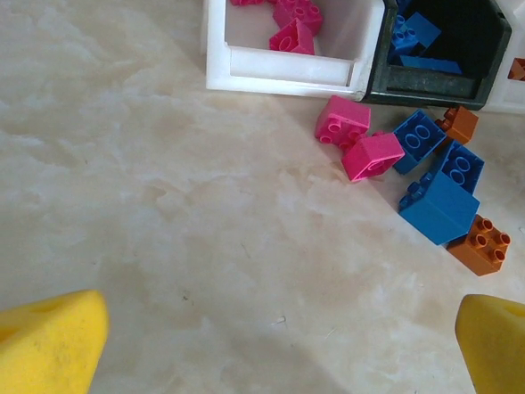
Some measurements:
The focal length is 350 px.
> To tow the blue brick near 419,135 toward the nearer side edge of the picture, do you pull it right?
Yes.
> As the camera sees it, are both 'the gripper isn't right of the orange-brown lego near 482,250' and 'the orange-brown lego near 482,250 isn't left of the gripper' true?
Yes.
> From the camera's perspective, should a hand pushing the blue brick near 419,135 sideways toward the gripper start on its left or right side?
Right.
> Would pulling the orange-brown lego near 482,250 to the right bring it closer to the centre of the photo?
No.
